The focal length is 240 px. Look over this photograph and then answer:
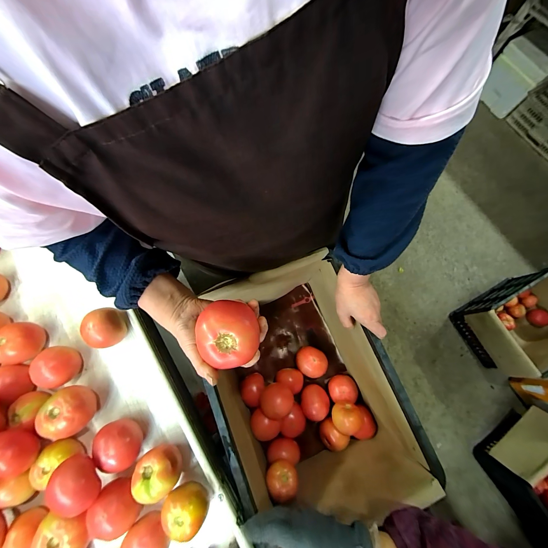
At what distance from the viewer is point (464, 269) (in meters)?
1.382

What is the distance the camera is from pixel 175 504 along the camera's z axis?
1.360ft

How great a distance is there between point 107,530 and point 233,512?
21.3 cm

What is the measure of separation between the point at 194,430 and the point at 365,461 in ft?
1.250

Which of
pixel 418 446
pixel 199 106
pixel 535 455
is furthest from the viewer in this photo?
pixel 535 455

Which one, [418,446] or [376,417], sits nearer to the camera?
[418,446]

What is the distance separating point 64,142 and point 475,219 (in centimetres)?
180.0

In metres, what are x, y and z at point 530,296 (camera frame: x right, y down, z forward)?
(1.345, 0.118, 1.257)

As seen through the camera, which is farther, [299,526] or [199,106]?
[299,526]

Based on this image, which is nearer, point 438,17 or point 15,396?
point 438,17

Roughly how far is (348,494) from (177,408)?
1.221ft

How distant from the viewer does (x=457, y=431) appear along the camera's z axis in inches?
45.41

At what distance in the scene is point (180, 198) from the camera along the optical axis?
206 millimetres

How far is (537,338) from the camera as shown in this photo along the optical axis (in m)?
1.238

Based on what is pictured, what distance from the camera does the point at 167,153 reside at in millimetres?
175

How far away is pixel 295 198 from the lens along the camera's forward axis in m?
0.257

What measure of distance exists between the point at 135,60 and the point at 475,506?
1.854 metres

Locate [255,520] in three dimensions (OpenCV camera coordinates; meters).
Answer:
(-0.025, 0.328, 0.319)

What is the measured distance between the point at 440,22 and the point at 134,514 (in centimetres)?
76.1

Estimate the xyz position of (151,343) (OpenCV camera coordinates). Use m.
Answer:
(-0.268, 0.151, 0.522)

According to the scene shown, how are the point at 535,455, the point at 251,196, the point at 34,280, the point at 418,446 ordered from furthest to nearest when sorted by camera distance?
the point at 535,455
the point at 34,280
the point at 418,446
the point at 251,196

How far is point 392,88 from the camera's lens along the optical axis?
0.215 metres

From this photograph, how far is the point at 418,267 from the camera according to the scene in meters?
1.347
